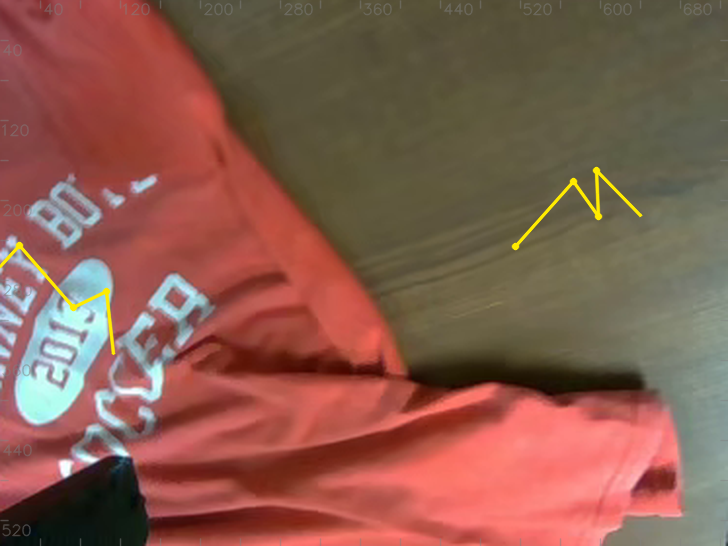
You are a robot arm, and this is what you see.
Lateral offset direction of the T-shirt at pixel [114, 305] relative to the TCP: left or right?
Left
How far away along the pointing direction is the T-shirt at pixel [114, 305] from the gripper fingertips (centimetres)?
~31.6cm
